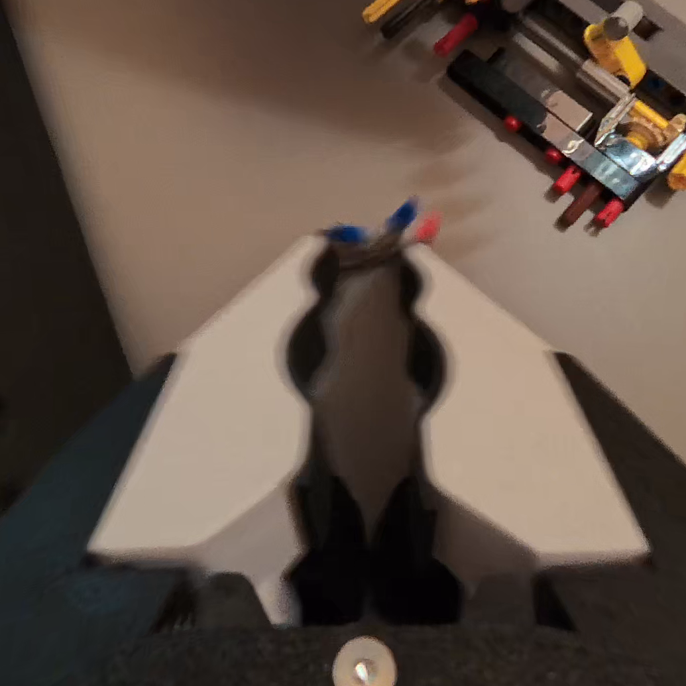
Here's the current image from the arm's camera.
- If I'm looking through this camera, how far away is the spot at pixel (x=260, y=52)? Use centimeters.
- About 16.7 centimeters from the camera.
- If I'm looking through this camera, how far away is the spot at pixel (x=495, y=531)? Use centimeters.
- About 6.7 centimeters from the camera.
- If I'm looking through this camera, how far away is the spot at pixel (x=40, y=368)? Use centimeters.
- About 13.4 centimeters from the camera.
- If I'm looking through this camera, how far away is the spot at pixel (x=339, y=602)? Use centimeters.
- About 14.3 centimeters from the camera.
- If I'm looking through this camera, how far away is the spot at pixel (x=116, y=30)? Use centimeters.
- About 16.9 centimeters from the camera.
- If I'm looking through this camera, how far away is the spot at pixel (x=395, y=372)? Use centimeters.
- About 15.2 centimeters from the camera.
